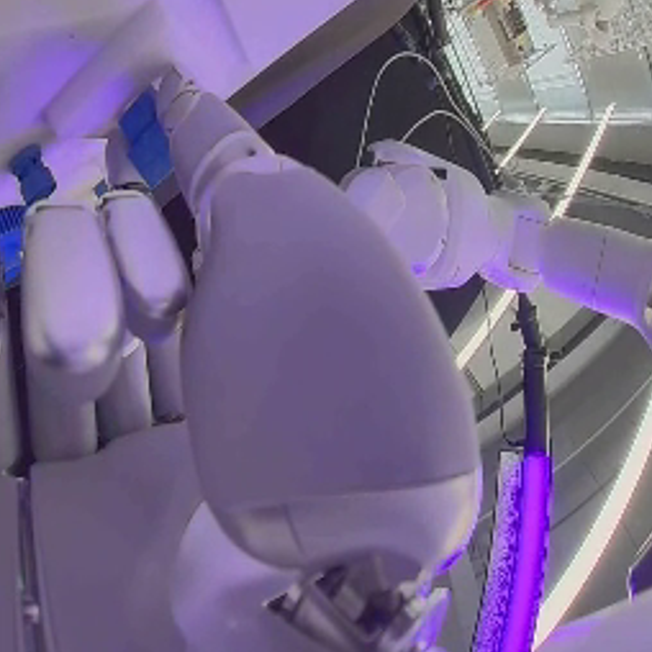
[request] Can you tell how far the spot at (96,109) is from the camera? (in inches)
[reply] About 3.3 in.
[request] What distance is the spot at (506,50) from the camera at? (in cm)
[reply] The depth is 237.6 cm.
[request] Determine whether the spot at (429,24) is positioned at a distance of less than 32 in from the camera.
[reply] Yep.
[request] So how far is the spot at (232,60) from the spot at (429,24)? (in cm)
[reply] Roughly 60.0 cm in a straight line.
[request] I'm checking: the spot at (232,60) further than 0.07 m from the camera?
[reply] Yep.
